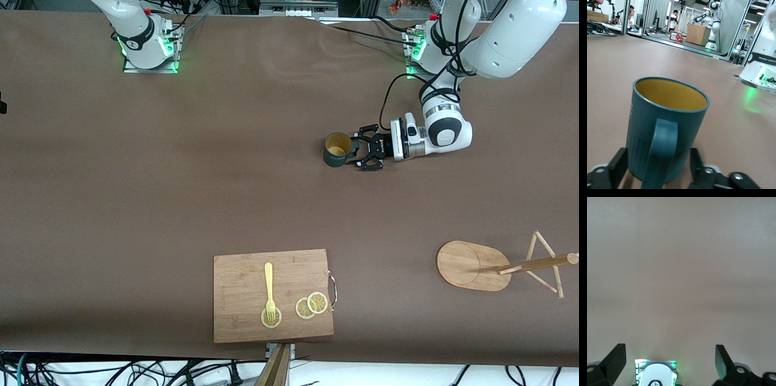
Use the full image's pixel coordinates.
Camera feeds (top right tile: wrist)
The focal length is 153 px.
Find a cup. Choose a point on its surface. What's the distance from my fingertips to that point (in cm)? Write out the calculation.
Where the fingertips would meet: at (658, 153), depth ≈ 16.4 cm
Cup: at (667, 113), depth ≈ 12.2 cm
Forward = object depth − fingertip depth = 12.2 − 16.4 = -4.2 cm
Right of the fingertips ≈ 1.0 cm
Down from the fingertips ≈ -4.8 cm
Total distance = √(forward² + right² + down²) = √((-4.2)² + 1.0² + (-4.8)²) = 6.5 cm
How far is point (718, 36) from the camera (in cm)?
240.4
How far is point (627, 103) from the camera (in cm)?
30.4
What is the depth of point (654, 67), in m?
0.62
